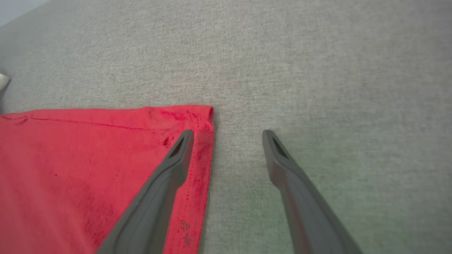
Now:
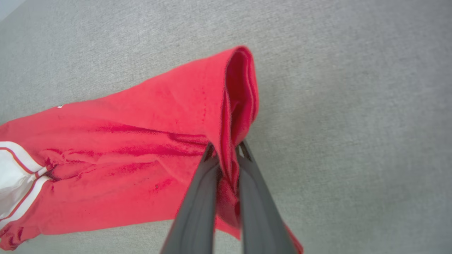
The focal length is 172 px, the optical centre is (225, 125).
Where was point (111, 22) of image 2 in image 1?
[156, 83]
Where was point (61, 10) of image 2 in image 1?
[87, 34]
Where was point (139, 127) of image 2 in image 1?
out of view
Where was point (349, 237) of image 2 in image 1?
out of view
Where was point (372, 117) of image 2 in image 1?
out of view
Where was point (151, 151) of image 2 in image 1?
out of view
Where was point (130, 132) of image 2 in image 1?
out of view
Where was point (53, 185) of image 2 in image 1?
out of view
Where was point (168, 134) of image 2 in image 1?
out of view
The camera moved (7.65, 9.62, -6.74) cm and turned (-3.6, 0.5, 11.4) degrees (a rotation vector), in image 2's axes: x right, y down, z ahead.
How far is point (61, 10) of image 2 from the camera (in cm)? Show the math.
Match in image 1: (87, 34)
Lens distortion: too large to triangulate
Depth ≈ 24.8 cm
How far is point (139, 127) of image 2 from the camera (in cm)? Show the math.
Match in image 1: out of view, so can't triangulate
Depth ≈ 16.6 cm
